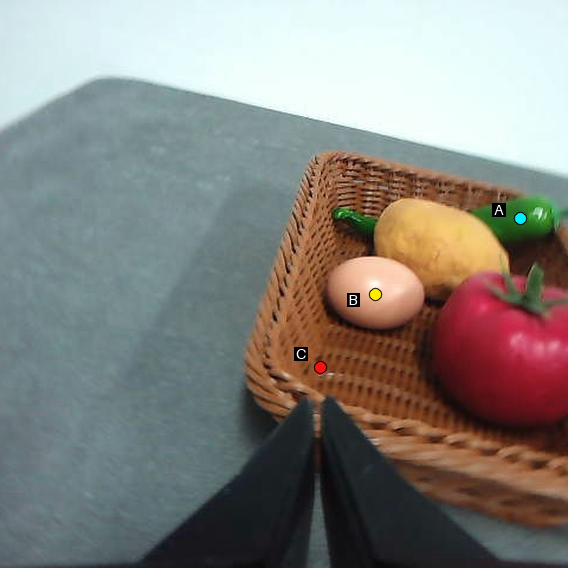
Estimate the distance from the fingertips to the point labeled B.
18.8 cm
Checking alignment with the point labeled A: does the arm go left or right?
right
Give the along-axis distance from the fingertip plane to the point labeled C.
15.3 cm
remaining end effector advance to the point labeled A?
27.1 cm
